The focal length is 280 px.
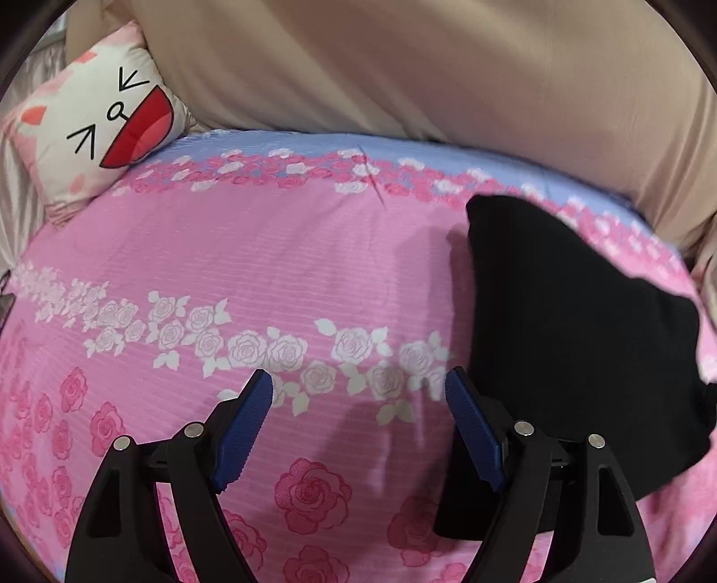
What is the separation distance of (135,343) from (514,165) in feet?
1.741

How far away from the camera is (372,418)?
0.430 ft

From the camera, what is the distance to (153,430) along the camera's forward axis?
0.110m

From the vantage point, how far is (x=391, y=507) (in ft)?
0.330

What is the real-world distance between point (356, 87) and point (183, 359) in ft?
1.308

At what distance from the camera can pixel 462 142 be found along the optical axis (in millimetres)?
371

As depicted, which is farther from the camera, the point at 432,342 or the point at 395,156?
the point at 395,156

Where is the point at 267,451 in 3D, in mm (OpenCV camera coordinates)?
(-44, 73, 115)

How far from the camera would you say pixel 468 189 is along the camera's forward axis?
307 mm

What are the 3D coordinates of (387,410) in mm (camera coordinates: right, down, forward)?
(15, 56, 134)

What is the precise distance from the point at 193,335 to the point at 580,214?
0.495 m

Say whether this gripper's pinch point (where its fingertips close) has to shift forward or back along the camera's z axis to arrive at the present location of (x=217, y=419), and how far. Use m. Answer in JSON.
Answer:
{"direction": "back", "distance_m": 0.054}

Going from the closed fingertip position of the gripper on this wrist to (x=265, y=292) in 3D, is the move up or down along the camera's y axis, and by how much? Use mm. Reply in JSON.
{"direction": "up", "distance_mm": 40}

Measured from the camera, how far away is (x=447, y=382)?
11.5cm

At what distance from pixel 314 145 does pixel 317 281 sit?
0.287 metres

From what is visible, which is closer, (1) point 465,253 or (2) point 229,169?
(1) point 465,253

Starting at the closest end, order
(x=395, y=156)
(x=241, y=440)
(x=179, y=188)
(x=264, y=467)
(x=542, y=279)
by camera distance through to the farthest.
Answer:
1. (x=241, y=440)
2. (x=264, y=467)
3. (x=542, y=279)
4. (x=179, y=188)
5. (x=395, y=156)

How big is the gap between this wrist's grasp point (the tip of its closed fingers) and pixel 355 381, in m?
0.016

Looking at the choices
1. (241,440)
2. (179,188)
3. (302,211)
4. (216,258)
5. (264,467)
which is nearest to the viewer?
(241,440)

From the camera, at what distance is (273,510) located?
0.316ft

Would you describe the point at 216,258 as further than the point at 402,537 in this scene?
Yes

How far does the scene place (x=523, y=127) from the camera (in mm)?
293

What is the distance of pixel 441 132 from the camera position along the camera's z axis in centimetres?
36.2

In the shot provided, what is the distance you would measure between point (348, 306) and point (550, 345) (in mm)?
124

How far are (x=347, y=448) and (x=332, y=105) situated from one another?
43.8 centimetres

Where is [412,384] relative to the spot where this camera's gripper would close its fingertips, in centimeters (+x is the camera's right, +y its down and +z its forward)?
(2.9, 1.1, 1.4)

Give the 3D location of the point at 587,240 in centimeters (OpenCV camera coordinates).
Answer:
(30.3, -7.9, 27.0)
